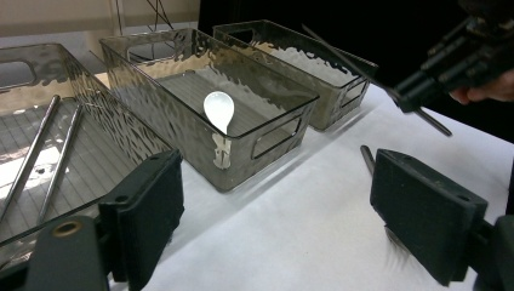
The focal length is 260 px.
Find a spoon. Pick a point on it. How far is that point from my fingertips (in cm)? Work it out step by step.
Where the fingertips would meet: at (280, 160), depth: about 11.2 cm
Spoon: at (218, 103), depth: about 37.0 cm
Forward = object depth - fingertip depth = 37.0 - 11.2 = 25.8 cm
Right of the fingertips: about -6.2 cm
Down from the fingertips: about -6.5 cm
Distance = sqrt(forward^2 + right^2 + down^2) = sqrt(25.8^2 + (-6.2)^2 + (-6.5)^2) = 27.3 cm
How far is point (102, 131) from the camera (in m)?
0.32
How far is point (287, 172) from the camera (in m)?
0.32
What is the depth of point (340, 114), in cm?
41.9
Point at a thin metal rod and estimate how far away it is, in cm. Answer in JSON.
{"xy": [33, 153], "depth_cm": 26.9}
